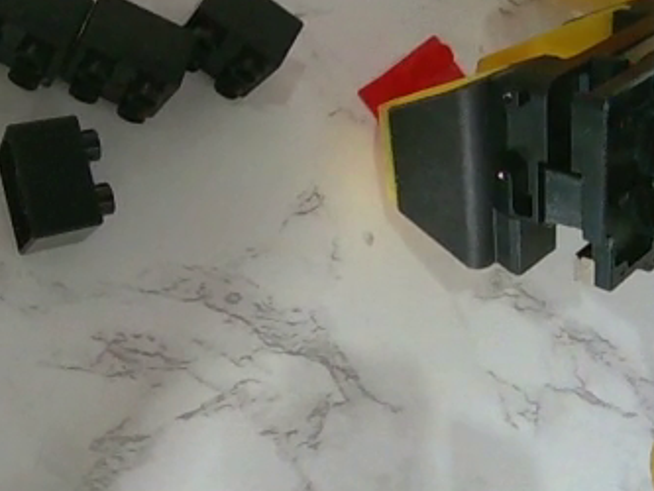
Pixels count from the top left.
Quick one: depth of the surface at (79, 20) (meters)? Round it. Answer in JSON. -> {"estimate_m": 0.21}
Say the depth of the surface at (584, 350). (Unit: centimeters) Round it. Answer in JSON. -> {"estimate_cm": 32}
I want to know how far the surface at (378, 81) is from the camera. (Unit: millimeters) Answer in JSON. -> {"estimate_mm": 279}
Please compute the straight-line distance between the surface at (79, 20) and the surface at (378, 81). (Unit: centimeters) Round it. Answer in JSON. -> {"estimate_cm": 11}
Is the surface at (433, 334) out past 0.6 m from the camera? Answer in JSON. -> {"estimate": false}
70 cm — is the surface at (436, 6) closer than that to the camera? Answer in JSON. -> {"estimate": true}
